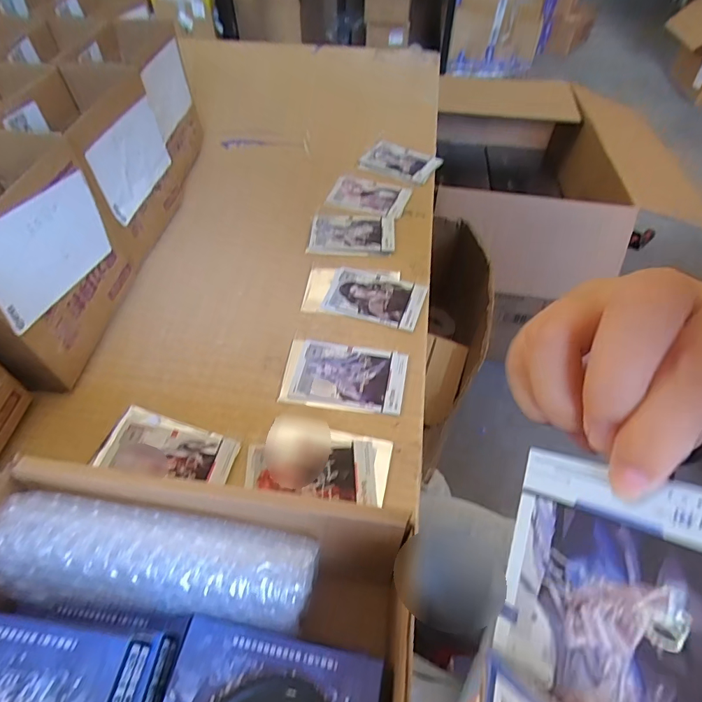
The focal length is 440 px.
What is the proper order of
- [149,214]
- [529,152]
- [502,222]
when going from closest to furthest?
[149,214], [502,222], [529,152]

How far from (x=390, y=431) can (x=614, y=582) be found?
24.5cm

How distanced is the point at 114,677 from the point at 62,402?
255mm

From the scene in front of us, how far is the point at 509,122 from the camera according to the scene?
1.225 meters

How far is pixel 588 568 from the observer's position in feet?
0.432

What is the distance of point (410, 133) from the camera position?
1135 millimetres

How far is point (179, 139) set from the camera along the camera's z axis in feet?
1.886

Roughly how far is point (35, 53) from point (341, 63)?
0.571 meters

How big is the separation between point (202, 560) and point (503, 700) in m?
0.150

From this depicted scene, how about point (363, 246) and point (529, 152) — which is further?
point (529, 152)

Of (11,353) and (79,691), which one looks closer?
(79,691)

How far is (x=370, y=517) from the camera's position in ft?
0.761

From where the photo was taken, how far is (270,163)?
644mm

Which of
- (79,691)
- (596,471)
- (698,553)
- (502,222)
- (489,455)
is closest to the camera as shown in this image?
(698,553)

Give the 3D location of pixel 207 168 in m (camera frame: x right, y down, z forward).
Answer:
(-0.202, -0.257, 0.619)

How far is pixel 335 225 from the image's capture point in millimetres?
538

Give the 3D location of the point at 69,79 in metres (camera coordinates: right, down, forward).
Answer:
(-0.296, -0.286, 0.462)

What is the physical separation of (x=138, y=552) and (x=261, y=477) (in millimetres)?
122

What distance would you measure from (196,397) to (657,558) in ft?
1.133

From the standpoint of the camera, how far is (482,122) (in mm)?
1233

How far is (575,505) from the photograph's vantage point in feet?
0.458

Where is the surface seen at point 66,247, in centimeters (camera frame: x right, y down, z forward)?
(-23.2, -8.4, 35.9)

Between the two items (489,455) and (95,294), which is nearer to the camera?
(95,294)
